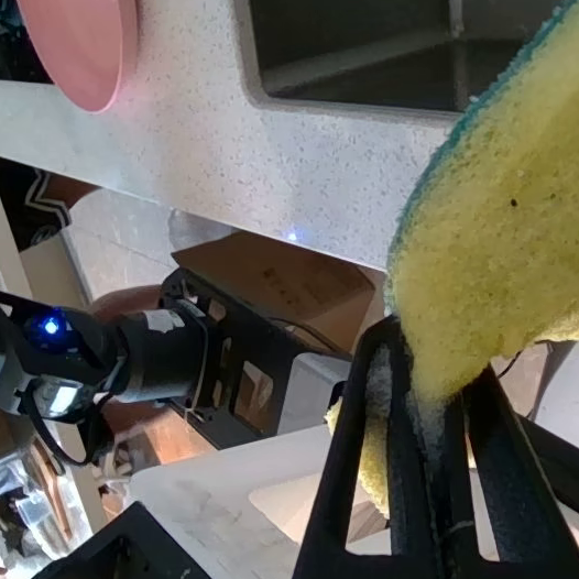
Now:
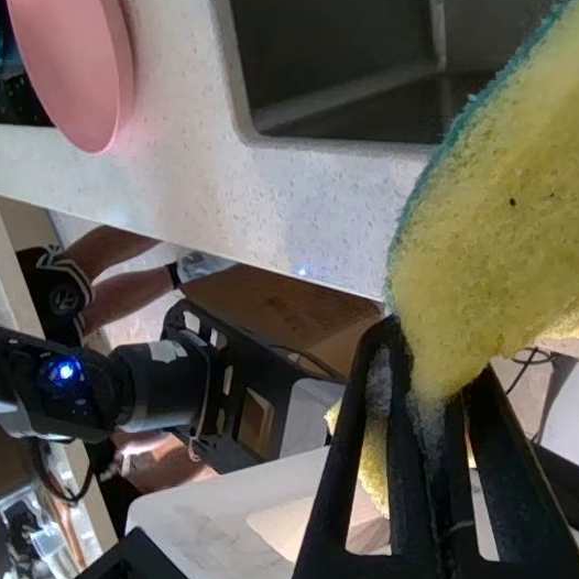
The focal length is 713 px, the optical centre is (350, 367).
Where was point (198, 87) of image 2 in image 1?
[205, 45]
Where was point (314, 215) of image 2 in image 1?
[323, 182]
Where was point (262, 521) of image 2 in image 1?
[265, 498]
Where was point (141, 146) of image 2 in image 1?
[143, 106]
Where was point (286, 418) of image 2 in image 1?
[285, 393]
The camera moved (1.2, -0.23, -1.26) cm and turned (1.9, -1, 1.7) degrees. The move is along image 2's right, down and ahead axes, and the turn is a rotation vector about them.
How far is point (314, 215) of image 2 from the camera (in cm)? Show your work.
In image 1: (323, 182)
Lens distortion: small
Corrected for the turn = (323, 182) rotated by (-1.9, 1, -1.7) degrees = (331, 208)
Shift in x = 331 − 314 = 17 px
Pixels from centre = 331 − 350 = -19 px
Depth = (focal length × move right − pixels from centre × move ahead) / shift = (713 × 1.2 − (-19) × (-1.26)) / 17 = (855.6 − 23.94) / 17 = 831.66 / 17 = 48.9 cm
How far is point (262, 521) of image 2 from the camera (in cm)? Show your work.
In image 1: (265, 498)
Lens distortion: small
Corrected for the turn = (265, 498) rotated by (-1.9, 1, -1.7) degrees = (281, 525)
Shift in x = 281 − 262 = 19 px
Pixels from centre = 281 − 350 = -69 px
Depth = (focal length × move right − pixels from centre × move ahead) / shift = (713 × 1.2 − (-69) × (-1.26)) / 19 = (855.6 − 86.94) / 19 = 768.66 / 19 = 40.5 cm
